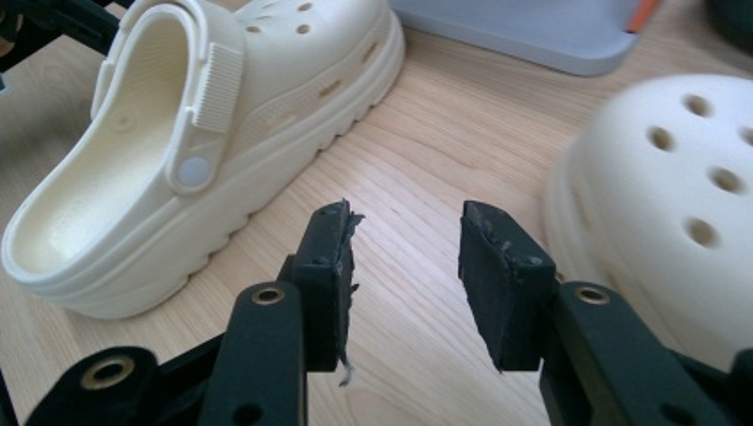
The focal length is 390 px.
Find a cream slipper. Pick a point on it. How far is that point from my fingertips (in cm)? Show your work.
Where the fingertips would meet: at (406, 235), depth ≈ 11.2 cm
Cream slipper: at (231, 93), depth ≈ 17.6 cm
Forward = object depth - fingertip depth = 17.6 - 11.2 = 6.4 cm
Right of the fingertips ≈ -7.5 cm
Down from the fingertips ≈ -6.1 cm
Straight-line distance = √(forward² + right² + down²) = √(6.4² + (-7.5)² + (-6.1)²) = 11.6 cm
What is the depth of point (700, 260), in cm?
11.2
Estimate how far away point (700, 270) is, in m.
0.112
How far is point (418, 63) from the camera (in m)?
0.271
